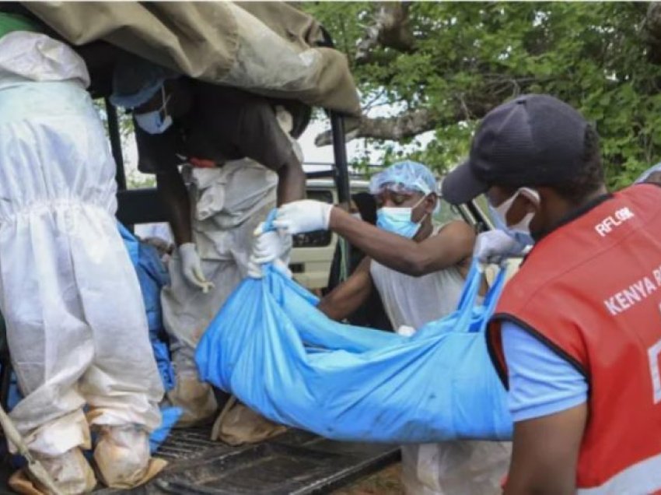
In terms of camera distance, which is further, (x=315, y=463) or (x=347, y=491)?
(x=347, y=491)

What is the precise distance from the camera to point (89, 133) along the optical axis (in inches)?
102

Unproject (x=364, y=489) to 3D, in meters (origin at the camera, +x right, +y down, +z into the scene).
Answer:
(0.16, 1.18, 4.34)

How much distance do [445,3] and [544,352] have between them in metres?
7.06

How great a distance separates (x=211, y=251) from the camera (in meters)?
3.52

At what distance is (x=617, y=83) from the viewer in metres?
7.32

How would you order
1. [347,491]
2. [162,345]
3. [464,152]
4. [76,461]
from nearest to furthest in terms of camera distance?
[76,461], [162,345], [347,491], [464,152]

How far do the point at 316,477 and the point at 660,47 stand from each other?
500 centimetres

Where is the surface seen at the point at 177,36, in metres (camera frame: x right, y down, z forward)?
(-0.48, -0.67, 2.83)

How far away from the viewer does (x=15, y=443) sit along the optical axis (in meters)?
2.29

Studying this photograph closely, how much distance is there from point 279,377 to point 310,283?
5887 millimetres

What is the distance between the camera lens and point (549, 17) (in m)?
8.02

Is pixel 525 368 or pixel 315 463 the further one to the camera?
pixel 315 463

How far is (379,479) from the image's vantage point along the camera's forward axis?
4363 mm

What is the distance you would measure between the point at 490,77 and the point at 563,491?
7143 mm

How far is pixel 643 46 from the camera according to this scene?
7.02 metres

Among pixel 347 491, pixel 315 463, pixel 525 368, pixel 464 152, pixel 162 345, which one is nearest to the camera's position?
pixel 525 368

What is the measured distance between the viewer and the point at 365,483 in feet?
14.2

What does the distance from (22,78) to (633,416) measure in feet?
6.22

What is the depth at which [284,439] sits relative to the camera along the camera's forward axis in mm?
3125

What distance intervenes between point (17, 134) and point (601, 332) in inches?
66.5

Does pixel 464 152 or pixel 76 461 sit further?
pixel 464 152

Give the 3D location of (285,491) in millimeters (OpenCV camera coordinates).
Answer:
(-128, 700, 2557)
